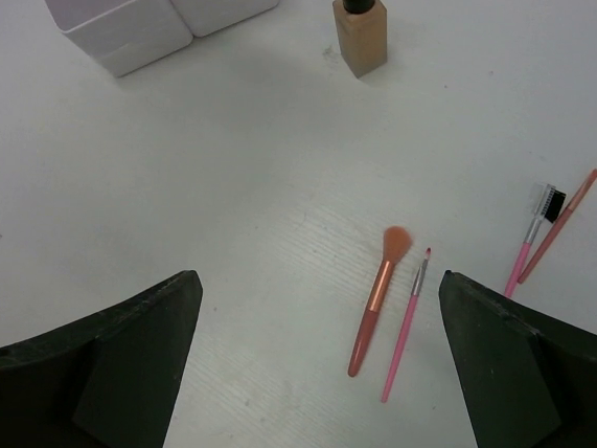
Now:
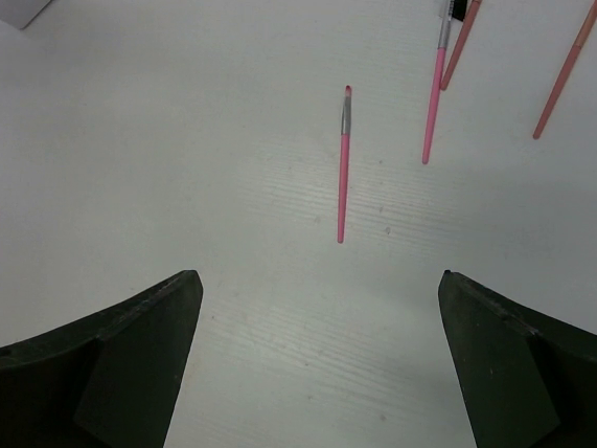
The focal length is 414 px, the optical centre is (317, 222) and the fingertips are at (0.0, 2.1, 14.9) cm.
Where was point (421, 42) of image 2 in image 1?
[509, 231]
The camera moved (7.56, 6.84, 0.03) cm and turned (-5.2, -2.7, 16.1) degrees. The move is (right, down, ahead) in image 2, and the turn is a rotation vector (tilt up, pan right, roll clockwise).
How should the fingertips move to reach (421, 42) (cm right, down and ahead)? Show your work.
Match in image 1: (509, 231)
Lens distortion: small
With the camera's turn undone = (509, 231) rotated by (5.2, 2.7, -16.1) degrees = (524, 135)
Disparity in x = 524 - 421 = 103 px
Pixels from centre = 524 - 317 = 207 px
Depth = (focal length * move right - pixels from centre * move ahead) / disparity = (414 * 7.56 - 207 * 0.03) / 103 = (3129.84 - 6.21) / 103 = 3123.63 / 103 = 30.3 cm
Right of the camera: about 7.7 cm
Down from the camera: about -13.3 cm
From the fingertips = (right, down, depth) - fingertips = (7.7, -13.3, 30.3) - (0.0, 2.1, 14.9) = (7.7, -15.4, 15.4) cm
Between the fingers? no
